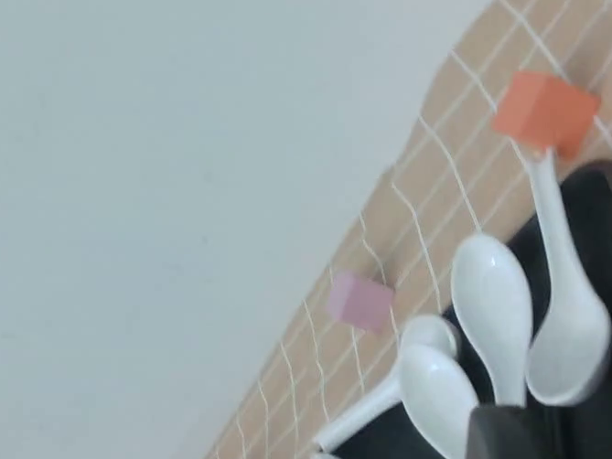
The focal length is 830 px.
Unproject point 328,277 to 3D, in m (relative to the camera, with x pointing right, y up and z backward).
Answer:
(0.019, -0.041, -0.698)

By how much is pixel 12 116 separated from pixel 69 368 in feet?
0.827

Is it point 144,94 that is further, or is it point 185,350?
point 185,350

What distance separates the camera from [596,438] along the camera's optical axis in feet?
1.165

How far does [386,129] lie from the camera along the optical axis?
0.651 m

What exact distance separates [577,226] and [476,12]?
9.85 inches

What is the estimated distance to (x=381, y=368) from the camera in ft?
1.848

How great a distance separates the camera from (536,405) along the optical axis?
396mm

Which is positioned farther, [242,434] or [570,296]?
[242,434]

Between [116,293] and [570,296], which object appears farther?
[116,293]

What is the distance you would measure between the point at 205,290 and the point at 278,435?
140 mm

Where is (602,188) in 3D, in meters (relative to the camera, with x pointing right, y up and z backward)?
(0.139, 0.019, -0.401)

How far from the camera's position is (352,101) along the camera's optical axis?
63.6 cm

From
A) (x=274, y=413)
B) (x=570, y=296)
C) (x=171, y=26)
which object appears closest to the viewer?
(x=570, y=296)

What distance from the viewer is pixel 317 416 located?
2.049ft

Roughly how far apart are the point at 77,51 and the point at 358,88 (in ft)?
0.678

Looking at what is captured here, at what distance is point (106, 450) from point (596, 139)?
582 mm

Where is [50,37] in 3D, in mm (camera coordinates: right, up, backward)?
(-180, 135, -583)

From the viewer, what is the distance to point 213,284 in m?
0.717

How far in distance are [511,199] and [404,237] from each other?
0.396 feet

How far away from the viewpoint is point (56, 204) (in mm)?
653

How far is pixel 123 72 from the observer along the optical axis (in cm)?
60.3

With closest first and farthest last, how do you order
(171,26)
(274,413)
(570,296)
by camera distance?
(570,296)
(171,26)
(274,413)
